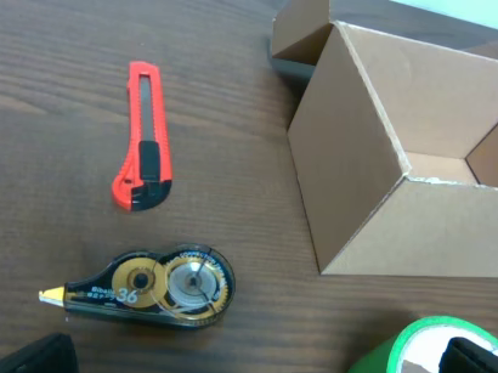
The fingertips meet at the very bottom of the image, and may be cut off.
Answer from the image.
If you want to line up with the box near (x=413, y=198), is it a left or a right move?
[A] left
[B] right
B
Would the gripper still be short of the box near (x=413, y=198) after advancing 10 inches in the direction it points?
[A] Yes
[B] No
B
